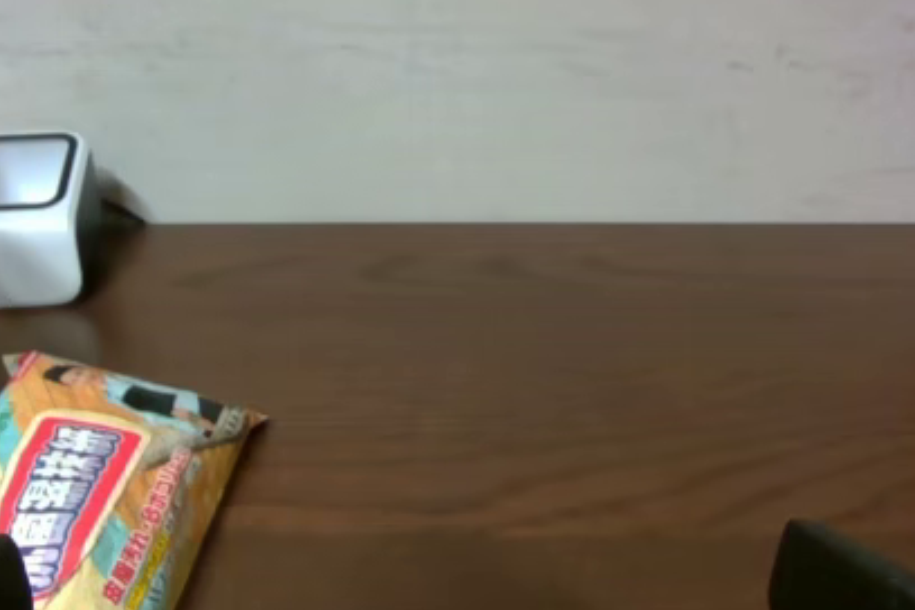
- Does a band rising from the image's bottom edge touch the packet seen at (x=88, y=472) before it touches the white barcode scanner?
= yes
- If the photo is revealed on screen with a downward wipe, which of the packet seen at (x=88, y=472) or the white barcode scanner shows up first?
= the white barcode scanner
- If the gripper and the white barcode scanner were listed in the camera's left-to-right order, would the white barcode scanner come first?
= yes
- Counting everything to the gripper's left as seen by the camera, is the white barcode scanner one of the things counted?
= yes
